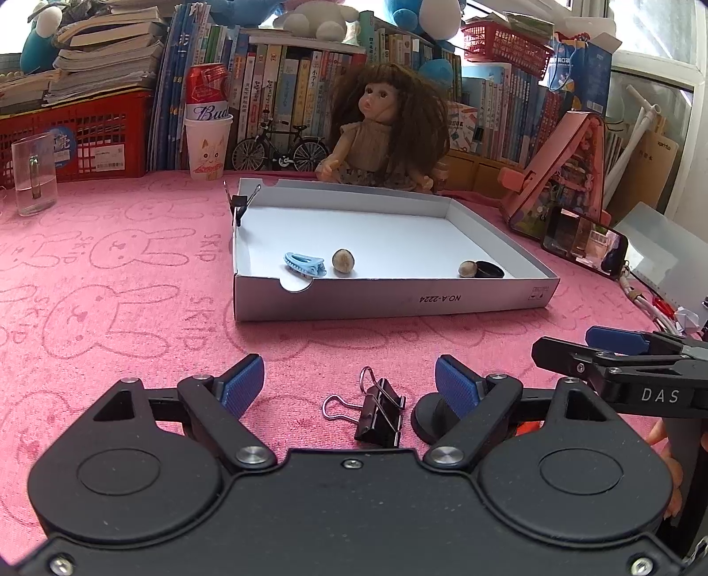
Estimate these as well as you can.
**Distance of the point at column 482, row 148 from the lens? (in millimeters) Answer in JSON.**
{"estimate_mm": 617}

**Depth reading at the point at column 333, row 159? (in millimeters) Answer in JSON.**
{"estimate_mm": 476}

**Identify whichever of the point at column 117, row 414 and the point at column 474, row 217 lies farther from the camera. Answer in JSON.**
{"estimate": "point at column 474, row 217"}

**Estimate how far from the lens the point at column 183, row 223 is. (in millimeters) Answer in JSON.**
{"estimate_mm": 317}

**Quick one: depth of the point at column 423, row 45? (in millimeters) Answer in JSON.**
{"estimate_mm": 533}

**Quick one: depth of the point at column 362, row 38? (in millimeters) Answer in JSON.**
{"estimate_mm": 497}

**Compute the norm of the vector from the point at column 333, row 159 to the point at column 482, row 148. (in millimeters) Answer in JSON.**
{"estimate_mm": 344}

